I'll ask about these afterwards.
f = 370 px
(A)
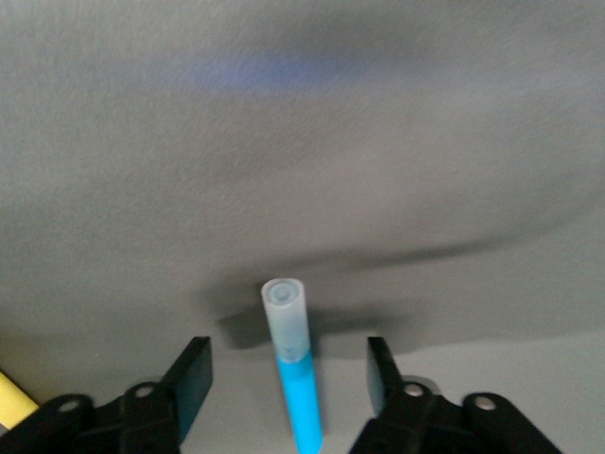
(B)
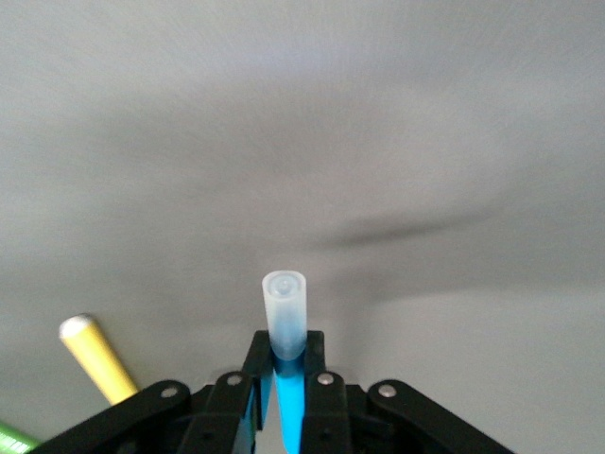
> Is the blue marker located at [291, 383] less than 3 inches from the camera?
No.
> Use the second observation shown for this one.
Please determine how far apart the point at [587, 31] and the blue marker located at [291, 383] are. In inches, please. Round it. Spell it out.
Seven inches.
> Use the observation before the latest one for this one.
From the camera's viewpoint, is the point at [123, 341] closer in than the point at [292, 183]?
No.
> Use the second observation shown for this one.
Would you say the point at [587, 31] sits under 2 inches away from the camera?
No.
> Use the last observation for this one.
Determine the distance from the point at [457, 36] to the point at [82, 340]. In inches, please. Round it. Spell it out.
Ten inches.
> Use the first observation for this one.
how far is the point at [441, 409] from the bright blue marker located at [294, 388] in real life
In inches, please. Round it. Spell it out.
Three inches.
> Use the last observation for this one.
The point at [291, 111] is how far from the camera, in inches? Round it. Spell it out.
Six inches.
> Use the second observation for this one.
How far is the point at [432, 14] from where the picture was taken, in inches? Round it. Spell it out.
Five inches.
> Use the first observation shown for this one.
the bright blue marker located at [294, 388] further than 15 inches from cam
No.
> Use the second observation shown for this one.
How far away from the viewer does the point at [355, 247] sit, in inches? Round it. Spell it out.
Seven inches.
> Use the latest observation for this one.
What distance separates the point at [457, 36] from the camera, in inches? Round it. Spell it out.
Five inches.
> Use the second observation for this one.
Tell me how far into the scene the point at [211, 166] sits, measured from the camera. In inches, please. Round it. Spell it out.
Seven inches.
